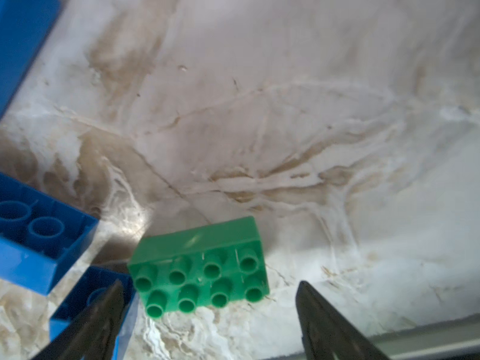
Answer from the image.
If this photo were rotated a quarter turn clockwise, which part would the long blue lego at <99, 278> end up in, top or bottom?
Answer:
top
If my eyes are on the long blue lego at <99, 278> and I'm where the camera is, should I glance right or left to spot the green brick at <201, 266>?
Answer:
right
